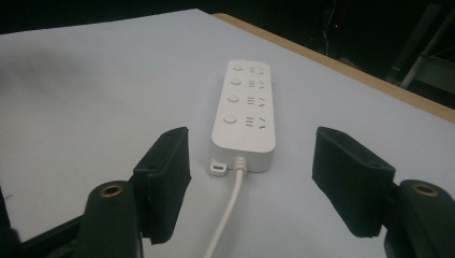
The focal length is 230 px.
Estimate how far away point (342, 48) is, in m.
2.04
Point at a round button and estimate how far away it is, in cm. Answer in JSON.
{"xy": [230, 118], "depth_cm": 26.1}
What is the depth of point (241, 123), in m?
0.26
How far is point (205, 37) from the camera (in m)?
0.53
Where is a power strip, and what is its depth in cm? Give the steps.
Pixel: (244, 127)
Edge pixels: (216, 117), (273, 117)
Span in pixels = 273 − 216 = 57 px
Actual span ≈ 6.6 cm
Depth = focal length × actual span / span in pixels = 230 × 6.6 / 57 = 26.6 cm
